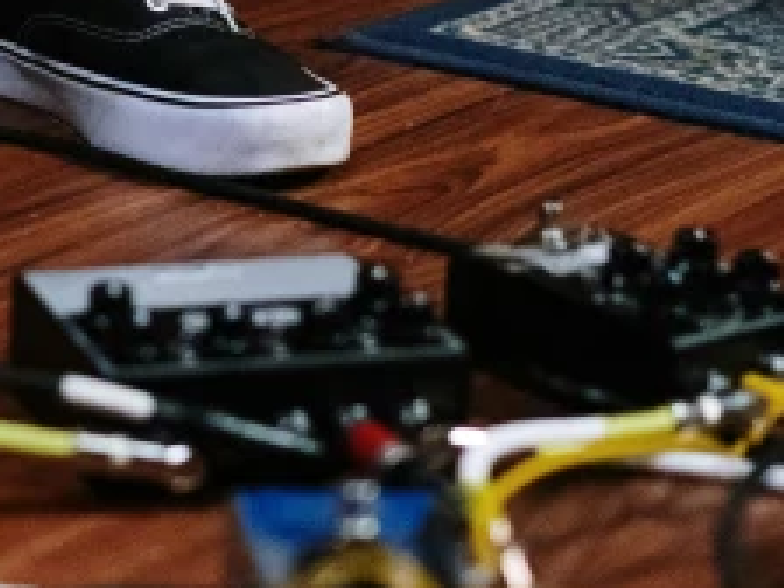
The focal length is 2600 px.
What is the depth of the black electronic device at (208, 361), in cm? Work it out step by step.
Endpoints: (9, 361), (468, 361)
True size ~ 13.6 cm
Size in pixels = 468 - 9 = 459 px
Distance = focal length * true size / size in pixels = 2600 * 13.6 / 459 = 77.0 cm
